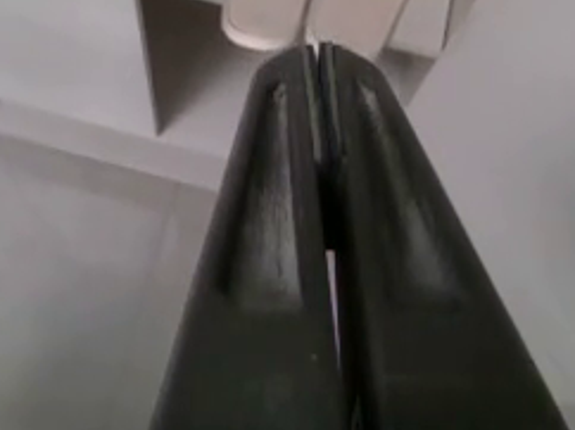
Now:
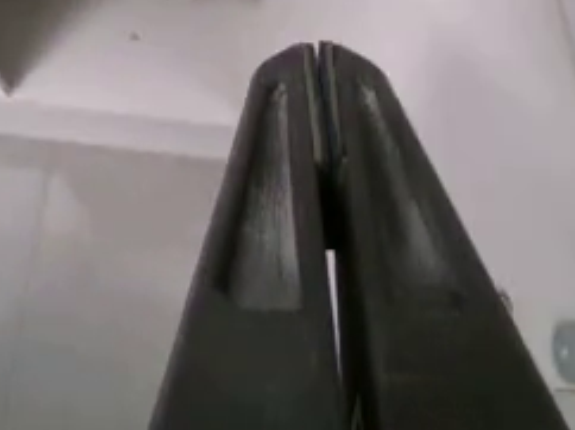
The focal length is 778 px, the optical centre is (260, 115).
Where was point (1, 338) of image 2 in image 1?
[107, 356]
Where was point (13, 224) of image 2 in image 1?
[132, 252]
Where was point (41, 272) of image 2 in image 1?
[152, 300]
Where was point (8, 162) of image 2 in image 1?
[134, 195]
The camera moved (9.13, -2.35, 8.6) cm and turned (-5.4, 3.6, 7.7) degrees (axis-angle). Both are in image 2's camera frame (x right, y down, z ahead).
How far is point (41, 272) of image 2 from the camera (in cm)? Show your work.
Same point in image 1: (152, 300)
Lens distortion: small
Corrected for the turn = (152, 300) rotated by (5.4, -3.6, -7.7) degrees = (125, 241)
Shift in x = 125 - 41 = 84 px
Pixels from centre = 125 - 260 = -135 px
Depth = (focal length × move right - pixels from centre × move ahead) / shift = (778 × 9.13 - (-135) × 8.6) / 84 = (7103.14 - (-1161)) / 84 = 8264.14 / 84 = 98.4 cm
